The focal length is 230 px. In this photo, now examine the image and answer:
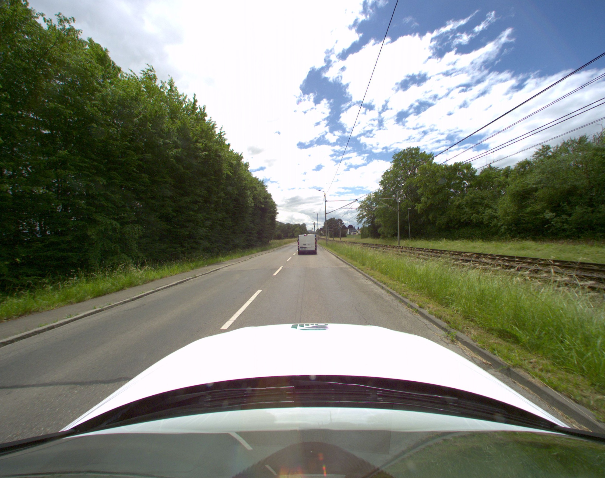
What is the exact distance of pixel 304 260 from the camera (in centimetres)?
1569

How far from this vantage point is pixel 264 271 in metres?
10.6

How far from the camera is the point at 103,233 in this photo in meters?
11.0

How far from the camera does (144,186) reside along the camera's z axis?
1312 centimetres

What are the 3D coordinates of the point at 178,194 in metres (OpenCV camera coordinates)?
(-9.92, -3.32, 17.52)

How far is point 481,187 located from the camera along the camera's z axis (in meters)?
31.2

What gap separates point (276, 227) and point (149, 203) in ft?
137

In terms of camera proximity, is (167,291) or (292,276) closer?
(167,291)

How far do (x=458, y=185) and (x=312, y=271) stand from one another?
31.2 meters

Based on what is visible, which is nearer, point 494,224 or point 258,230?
point 494,224

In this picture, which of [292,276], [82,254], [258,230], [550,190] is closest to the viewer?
[292,276]

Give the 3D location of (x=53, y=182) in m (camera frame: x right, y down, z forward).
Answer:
(-9.26, -1.98, 8.27)

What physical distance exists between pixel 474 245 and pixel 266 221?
31.8 metres

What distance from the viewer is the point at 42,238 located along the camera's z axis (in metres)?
9.76

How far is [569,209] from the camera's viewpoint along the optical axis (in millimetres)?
18646

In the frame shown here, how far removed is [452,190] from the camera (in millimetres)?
32672

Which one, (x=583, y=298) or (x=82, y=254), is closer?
(x=583, y=298)

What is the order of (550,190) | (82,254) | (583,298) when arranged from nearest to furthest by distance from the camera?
(583,298) → (82,254) → (550,190)

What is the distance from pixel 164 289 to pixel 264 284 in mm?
3476

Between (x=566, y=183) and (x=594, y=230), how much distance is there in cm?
420

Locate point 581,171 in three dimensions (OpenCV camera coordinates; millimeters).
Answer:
(22898, -5420, 18859)

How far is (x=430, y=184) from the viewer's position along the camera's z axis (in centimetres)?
3318

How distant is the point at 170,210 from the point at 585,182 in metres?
31.6
